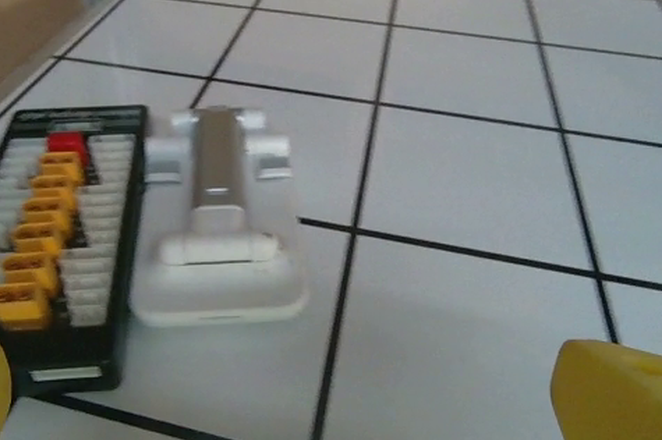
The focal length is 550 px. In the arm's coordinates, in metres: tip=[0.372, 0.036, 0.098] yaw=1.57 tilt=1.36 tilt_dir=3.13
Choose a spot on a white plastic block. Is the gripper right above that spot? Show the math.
White plastic block: pixel (218, 234)
Where the gripper would land: below the image
Gap right in the image ≈ -0.020 m
Gap up in the image ≈ 0.097 m
Image right, in the arm's axes = (cos(yaw), sin(yaw)) = (cos(1.57), sin(1.57)) = (0.001, 1.000)
Image up, in the arm's axes = (-sin(yaw), cos(yaw)) = (-1.000, 0.001)
Move = gap right · image right + gap up · image up = -0.020 · (0.001, 1.000) + 0.097 · (-1.000, 0.001) = (-0.097, -0.020) m
New position = tip + move = (0.372, 0.036) + (-0.097, -0.020) = (0.275, 0.016) m
Distance to move = √((-0.097)² + (-0.020)²) = 0.099 m
Lined up (within 0.02 m)? 0.099 ≥ 0.02, so no
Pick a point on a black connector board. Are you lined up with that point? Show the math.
Black connector board: pixel (36, 241)
Where the gripper would land: below the image
Gap right in the image ≈ -0.087 m
Gap up in the image ≈ 0.090 m
Image right, in the arm's axes = (cos(yaw), sin(yaw)) = (cos(1.57), sin(1.57)) = (0.001, 1.000)
Image up, in the arm's axes = (-sin(yaw), cos(yaw)) = (-1.000, 0.001)
Move = gap right · image right + gap up · image up = -0.087 · (0.001, 1.000) + 0.090 · (-1.000, 0.001) = (-0.090, -0.087) m
New position = tip + move = (0.372, 0.036) + (-0.090, -0.087) = (0.282, -0.051) m
Distance to move = √((-0.090)² + (-0.087)²) = 0.125 m
Lined up (within 0.02 m)? 0.125 ≥ 0.02, so no
